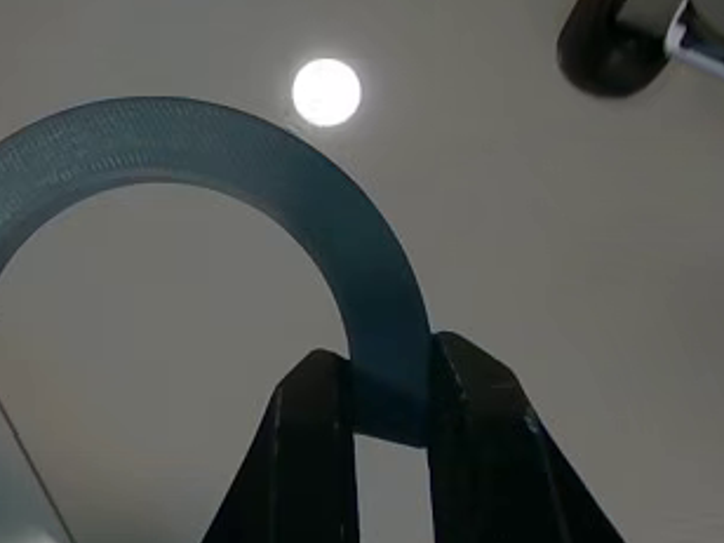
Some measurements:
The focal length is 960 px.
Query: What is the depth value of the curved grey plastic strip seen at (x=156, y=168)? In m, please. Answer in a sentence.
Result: The curved grey plastic strip seen at (x=156, y=168) lies at roughly 0.099 m from the camera.
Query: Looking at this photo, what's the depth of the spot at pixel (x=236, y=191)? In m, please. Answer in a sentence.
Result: From the lens, the spot at pixel (x=236, y=191) is about 0.101 m away.
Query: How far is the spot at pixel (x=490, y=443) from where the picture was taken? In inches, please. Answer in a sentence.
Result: Relative to the camera, the spot at pixel (x=490, y=443) sits at a depth of 3.3 in.
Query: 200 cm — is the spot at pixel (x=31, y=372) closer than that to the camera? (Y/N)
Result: Y
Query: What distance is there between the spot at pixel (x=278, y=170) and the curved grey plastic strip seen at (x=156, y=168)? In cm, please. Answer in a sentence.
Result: The spot at pixel (x=278, y=170) and the curved grey plastic strip seen at (x=156, y=168) sit about 1.3 cm from each other.
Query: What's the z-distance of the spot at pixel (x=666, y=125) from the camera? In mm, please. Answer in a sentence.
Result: The spot at pixel (x=666, y=125) appears at a camera distance of 625 mm.
